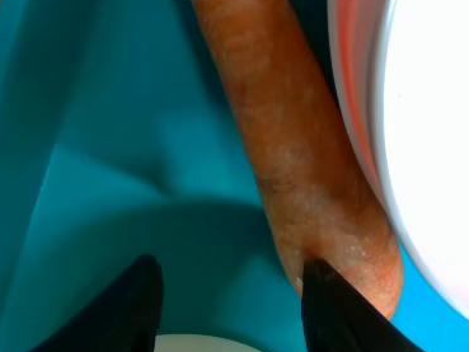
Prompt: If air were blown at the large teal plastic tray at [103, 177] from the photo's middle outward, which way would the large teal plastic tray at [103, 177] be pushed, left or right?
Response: left

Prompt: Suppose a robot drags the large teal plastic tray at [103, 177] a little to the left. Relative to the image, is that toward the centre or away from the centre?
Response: away from the centre

